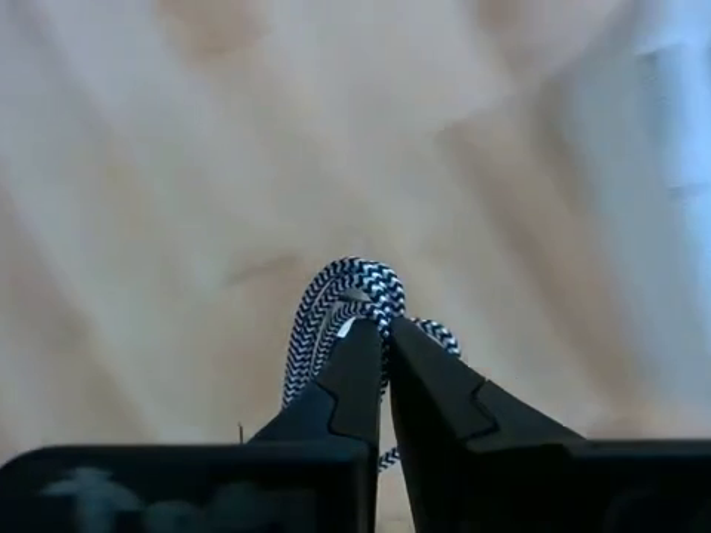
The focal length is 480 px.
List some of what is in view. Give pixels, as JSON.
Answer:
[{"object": "coiled black-and-white braided USB cable", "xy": [348, 293]}]

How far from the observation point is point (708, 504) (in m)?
0.038

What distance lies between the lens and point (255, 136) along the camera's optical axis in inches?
8.47

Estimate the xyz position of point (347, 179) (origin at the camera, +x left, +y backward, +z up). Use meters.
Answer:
(0.004, -0.219, 0.039)

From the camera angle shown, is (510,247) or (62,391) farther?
(510,247)

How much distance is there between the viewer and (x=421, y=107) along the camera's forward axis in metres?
0.228

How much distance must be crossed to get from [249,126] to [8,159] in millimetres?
102

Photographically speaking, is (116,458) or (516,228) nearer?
(116,458)

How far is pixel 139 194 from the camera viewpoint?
20.5 cm

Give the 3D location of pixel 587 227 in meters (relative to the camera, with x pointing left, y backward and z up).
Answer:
(-0.111, -0.233, 0.019)

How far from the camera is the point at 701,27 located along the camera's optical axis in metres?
0.244

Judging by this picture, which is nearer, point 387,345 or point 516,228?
point 387,345

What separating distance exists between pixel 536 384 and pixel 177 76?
0.213 metres

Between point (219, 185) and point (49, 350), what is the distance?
0.317ft

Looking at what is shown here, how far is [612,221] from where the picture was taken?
230mm

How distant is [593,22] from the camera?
24.6 cm

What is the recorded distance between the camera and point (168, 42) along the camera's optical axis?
0.703 feet

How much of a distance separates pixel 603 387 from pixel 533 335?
41mm
